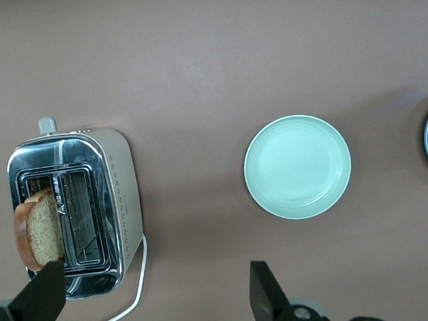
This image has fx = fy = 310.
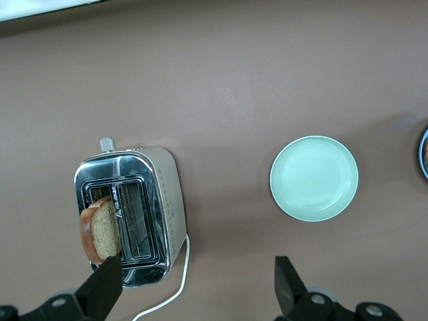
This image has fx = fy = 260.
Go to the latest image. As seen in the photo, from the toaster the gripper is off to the right.
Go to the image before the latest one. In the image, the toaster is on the left.
